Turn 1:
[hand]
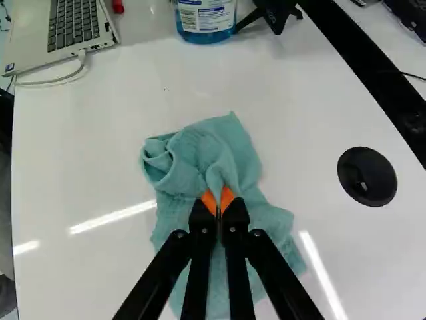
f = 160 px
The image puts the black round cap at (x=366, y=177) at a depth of 22.7 cm.
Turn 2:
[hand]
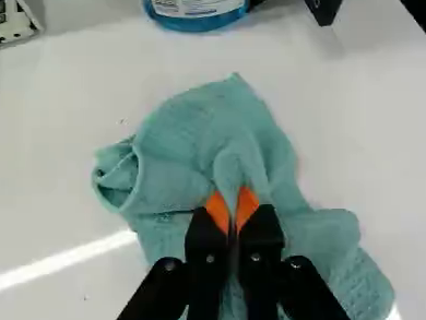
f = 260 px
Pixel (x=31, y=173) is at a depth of 24.3 cm.
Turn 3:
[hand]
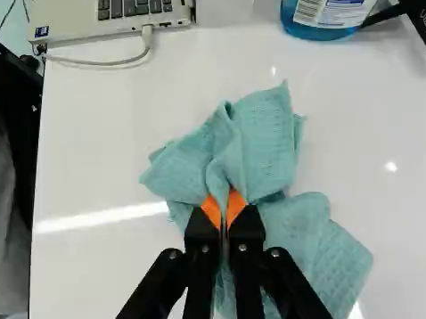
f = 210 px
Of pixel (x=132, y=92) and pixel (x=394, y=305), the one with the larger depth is pixel (x=132, y=92).
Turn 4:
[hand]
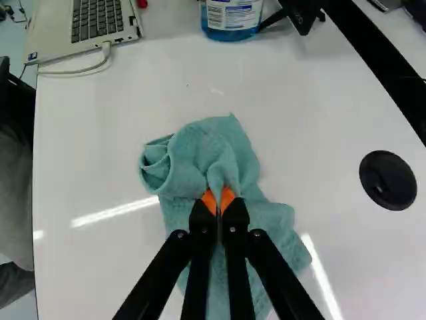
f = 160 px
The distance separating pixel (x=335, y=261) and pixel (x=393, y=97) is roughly 30.9 cm.
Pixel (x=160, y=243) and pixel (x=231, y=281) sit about 13.9 cm from each other.
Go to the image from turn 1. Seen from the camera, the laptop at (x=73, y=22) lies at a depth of 30.3 cm.
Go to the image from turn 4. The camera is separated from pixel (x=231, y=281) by 9.1 cm.
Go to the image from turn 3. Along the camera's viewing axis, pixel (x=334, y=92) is 26.1 cm out.
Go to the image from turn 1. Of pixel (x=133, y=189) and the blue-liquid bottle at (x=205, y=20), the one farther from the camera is the blue-liquid bottle at (x=205, y=20).
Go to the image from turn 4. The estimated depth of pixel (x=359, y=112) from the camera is 26.1 cm.
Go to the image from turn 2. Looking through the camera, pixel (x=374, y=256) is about 20.1 cm away.
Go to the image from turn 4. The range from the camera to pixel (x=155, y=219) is 20.9 cm.
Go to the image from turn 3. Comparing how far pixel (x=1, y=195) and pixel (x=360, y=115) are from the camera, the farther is pixel (x=1, y=195).
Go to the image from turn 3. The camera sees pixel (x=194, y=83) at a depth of 27.2 cm.
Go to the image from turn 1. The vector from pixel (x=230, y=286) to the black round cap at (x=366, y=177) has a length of 25.4 cm.
